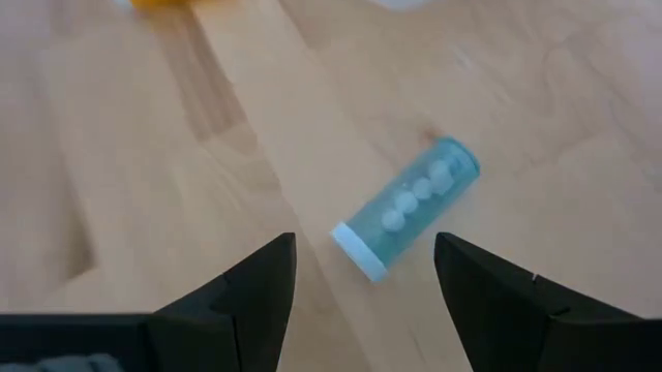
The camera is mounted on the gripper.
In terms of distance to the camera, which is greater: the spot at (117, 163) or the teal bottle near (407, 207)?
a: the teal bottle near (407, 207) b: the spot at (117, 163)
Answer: b: the spot at (117, 163)
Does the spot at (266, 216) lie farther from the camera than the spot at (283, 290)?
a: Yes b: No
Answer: a: Yes
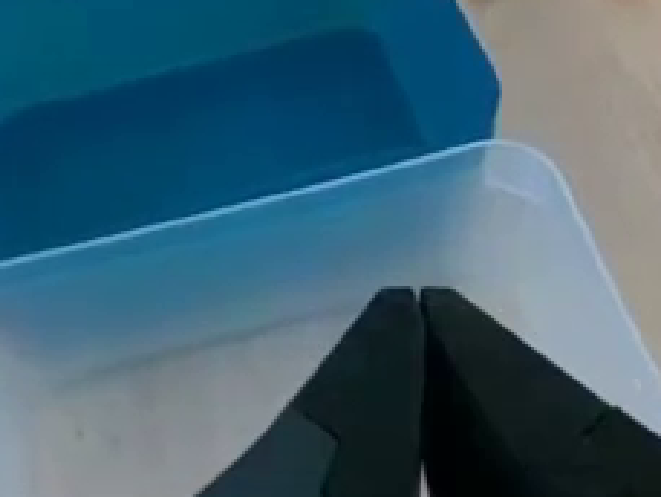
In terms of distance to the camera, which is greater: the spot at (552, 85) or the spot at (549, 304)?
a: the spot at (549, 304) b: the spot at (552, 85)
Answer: b: the spot at (552, 85)
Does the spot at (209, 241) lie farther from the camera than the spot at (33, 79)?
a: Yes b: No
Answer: b: No
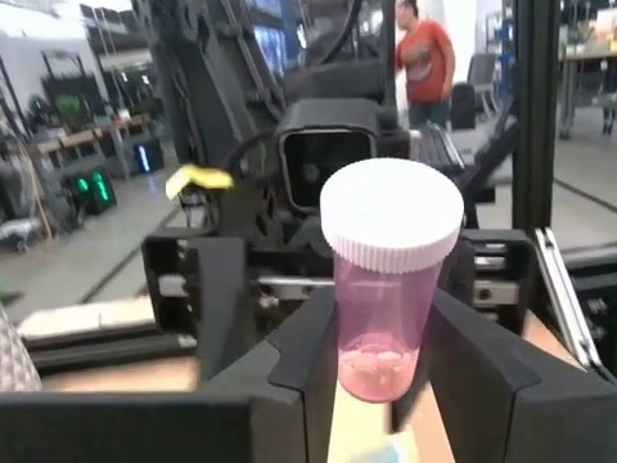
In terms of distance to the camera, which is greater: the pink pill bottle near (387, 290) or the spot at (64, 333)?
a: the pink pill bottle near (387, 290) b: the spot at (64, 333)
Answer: b: the spot at (64, 333)
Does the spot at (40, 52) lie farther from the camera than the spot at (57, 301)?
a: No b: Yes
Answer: b: Yes
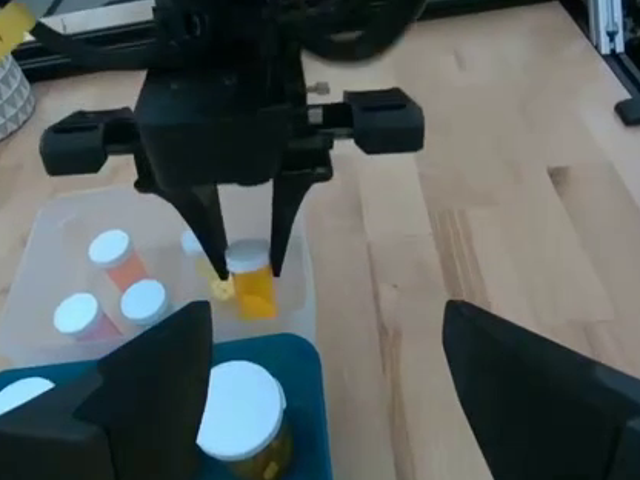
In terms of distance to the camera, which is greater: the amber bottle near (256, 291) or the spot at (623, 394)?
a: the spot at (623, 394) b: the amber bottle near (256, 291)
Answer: b: the amber bottle near (256, 291)
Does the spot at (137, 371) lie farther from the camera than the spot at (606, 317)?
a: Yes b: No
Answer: b: No
